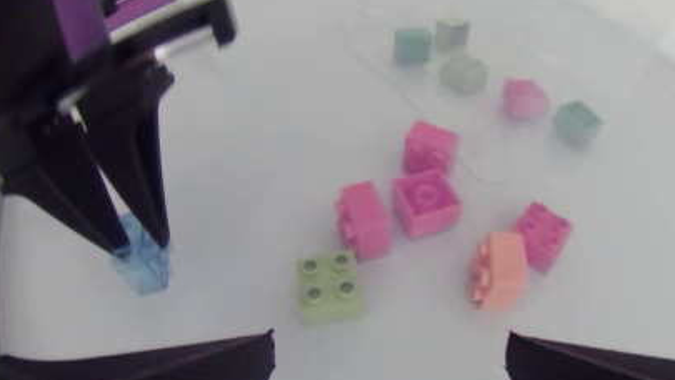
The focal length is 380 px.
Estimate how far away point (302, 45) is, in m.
0.359
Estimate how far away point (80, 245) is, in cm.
21.4
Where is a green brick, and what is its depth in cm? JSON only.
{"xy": [334, 285], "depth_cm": 18.6}
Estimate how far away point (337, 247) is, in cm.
22.3
